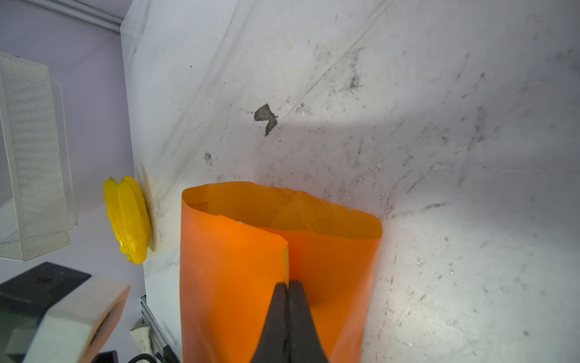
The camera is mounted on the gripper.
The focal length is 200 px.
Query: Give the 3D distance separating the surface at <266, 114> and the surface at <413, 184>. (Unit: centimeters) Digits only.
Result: 13.4
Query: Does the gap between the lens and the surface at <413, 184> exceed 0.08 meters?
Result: yes
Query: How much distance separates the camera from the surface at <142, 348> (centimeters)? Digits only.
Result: 57.5
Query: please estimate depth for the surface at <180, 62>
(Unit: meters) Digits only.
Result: 0.306
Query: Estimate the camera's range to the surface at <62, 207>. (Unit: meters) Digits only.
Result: 0.405
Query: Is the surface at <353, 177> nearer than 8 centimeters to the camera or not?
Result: no
